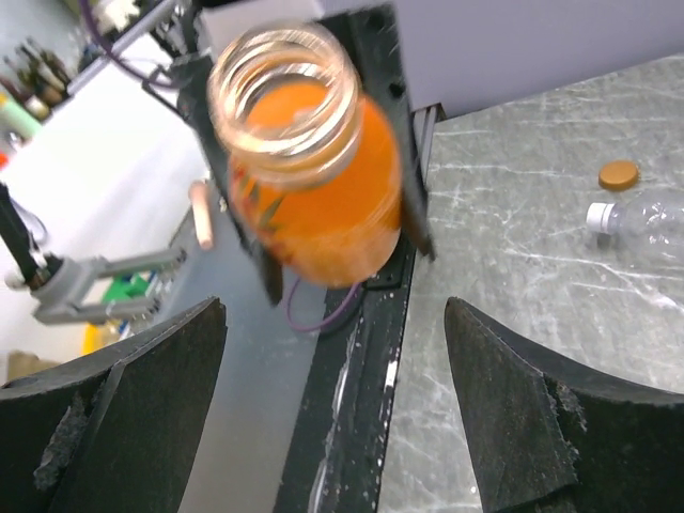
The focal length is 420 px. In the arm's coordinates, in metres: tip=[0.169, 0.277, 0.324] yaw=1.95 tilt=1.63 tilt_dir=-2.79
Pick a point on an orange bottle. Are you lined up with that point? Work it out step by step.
Orange bottle: pixel (310, 143)
Where the gripper would land if lowered vertically: (508, 504)
Gap right in the image ≈ 0.024 m, ignoring height (the point only appears left of the landing spot because of the viewpoint)
Gap up in the image ≈ 0.004 m
Image right, in the arm's axes = (cos(yaw), sin(yaw)) = (cos(1.95), sin(1.95)) = (-0.370, 0.929)
Image up, in the arm's axes = (-sin(yaw), cos(yaw)) = (-0.929, -0.370)
Move = gap right · image right + gap up · image up = 0.024 · (-0.370, 0.929) + 0.004 · (-0.929, -0.370) = (-0.013, 0.021) m
New position = tip + move = (0.169, 0.277) + (-0.013, 0.021) = (0.156, 0.298) m
Length of the move = √((-0.013)² + 0.021²) = 0.025 m
Lined up (within 0.02 m)? 0.025 ≥ 0.02, so no
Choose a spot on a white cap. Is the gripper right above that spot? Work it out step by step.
White cap: pixel (600, 211)
Where the gripper would land if lowered vertically: (508, 504)
Gap right in the image ≈ 0.161 m
Gap up in the image ≈ 0.242 m
Image right, in the arm's axes = (cos(yaw), sin(yaw)) = (cos(1.95), sin(1.95)) = (-0.370, 0.929)
Image up, in the arm's axes = (-sin(yaw), cos(yaw)) = (-0.929, -0.370)
Move = gap right · image right + gap up · image up = 0.161 · (-0.370, 0.929) + 0.242 · (-0.929, -0.370) = (-0.284, 0.060) m
New position = tip + move = (0.169, 0.277) + (-0.284, 0.060) = (-0.115, 0.337) m
Length of the move = √((-0.284)² + 0.060²) = 0.290 m
Lined up (within 0.02 m)? 0.290 ≥ 0.02, so no
